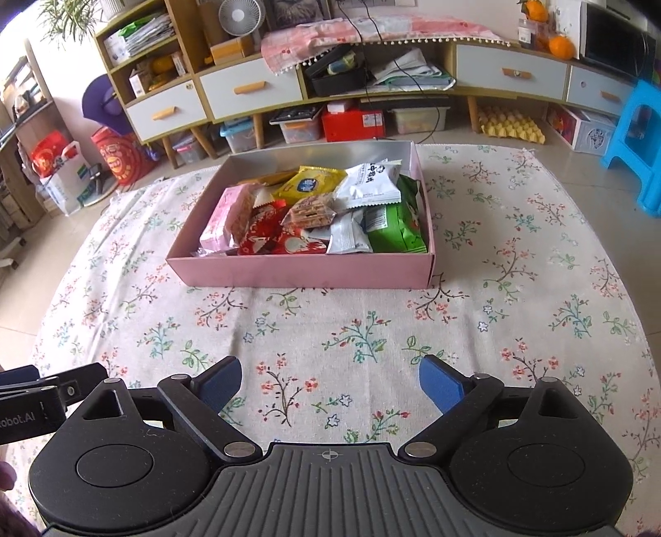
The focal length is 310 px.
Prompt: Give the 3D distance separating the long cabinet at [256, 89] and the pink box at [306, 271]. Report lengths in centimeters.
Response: Approx. 99.3 centimeters.

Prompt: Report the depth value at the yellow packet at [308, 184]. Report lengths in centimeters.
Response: Approx. 33.8 centimeters.

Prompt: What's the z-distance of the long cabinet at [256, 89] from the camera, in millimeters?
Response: Approx. 931 millimeters.

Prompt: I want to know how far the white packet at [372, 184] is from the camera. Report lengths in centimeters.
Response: Approx. 27.0 centimeters.

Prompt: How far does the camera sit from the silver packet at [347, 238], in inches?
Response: Approx. 9.9 inches.

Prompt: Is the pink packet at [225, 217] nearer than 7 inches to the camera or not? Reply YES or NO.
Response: NO.

